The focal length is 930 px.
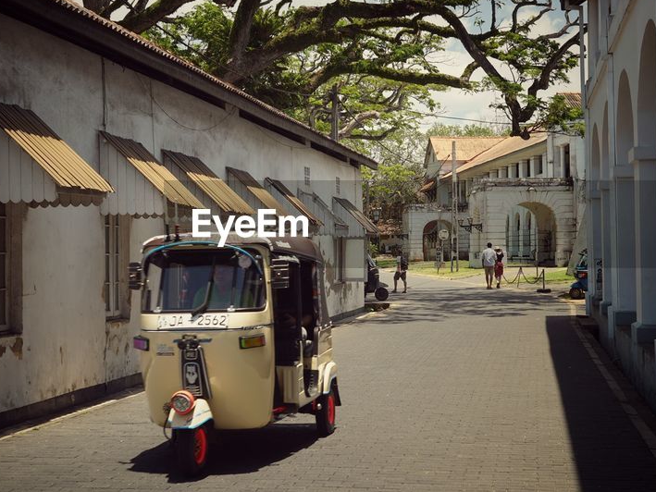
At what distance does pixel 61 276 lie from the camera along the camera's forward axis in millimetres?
11868

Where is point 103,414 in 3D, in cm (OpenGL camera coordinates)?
(-278, -209, -1160)

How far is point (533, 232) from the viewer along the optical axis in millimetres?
65853

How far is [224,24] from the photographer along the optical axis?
1167 inches

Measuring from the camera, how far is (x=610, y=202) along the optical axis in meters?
18.9

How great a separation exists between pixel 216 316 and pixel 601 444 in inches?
162

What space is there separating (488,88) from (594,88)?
5.92 metres

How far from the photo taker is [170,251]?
28.9 feet

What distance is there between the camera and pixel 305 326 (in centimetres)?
993

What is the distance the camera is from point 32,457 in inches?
357

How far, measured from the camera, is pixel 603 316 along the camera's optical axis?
1884 cm

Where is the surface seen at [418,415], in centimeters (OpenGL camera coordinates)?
(108, -202, -1110)

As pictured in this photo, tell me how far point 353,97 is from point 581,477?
1274 inches

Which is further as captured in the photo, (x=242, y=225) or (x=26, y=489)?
(x=242, y=225)

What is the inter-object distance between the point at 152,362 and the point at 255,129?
41.2ft

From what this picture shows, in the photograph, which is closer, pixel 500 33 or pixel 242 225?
pixel 242 225

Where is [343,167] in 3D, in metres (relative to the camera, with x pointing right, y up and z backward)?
(0.52, 2.55, -30.19)

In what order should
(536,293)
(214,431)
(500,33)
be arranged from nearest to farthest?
1. (214,431)
2. (500,33)
3. (536,293)

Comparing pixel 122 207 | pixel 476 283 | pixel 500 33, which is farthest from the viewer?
pixel 476 283

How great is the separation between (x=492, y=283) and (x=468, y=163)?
3471 centimetres

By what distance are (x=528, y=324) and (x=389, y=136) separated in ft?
81.3

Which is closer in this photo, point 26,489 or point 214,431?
point 26,489

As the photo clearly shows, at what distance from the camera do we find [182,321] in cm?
848
